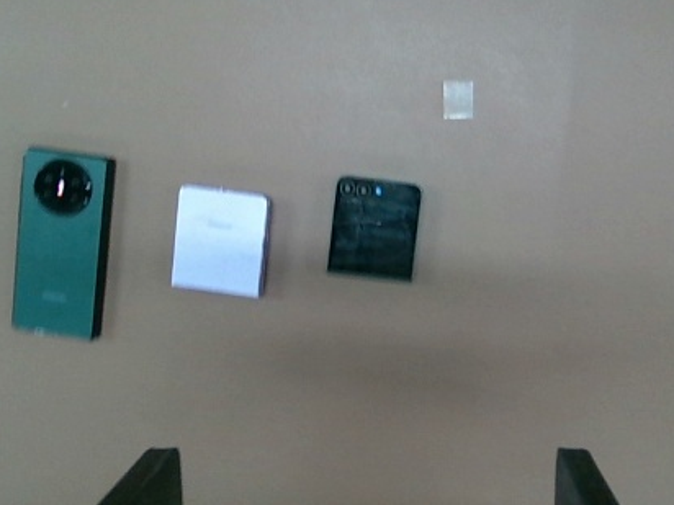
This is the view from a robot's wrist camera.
How far from the camera would you say the spot at (x=316, y=123) is? It's about 525 millimetres away.
Depth estimate for the spot at (x=200, y=44), please. 524 millimetres from the camera.
what's the real distance the spot at (x=26, y=164) to the spot at (x=390, y=386) I get 353 millimetres.
What's the length of the vector from the spot at (x=316, y=123) to the spot at (x=264, y=440)? Around 280 millimetres.
Camera-to-spot at (x=264, y=440) range? Close to 574 millimetres.
